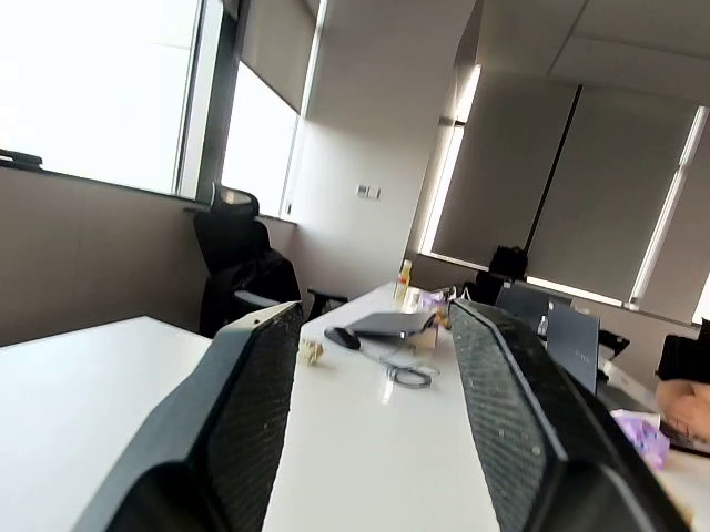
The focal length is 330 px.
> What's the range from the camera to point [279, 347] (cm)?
8.4 cm
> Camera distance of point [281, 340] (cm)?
8.6 cm
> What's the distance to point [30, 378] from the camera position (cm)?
41.1 cm
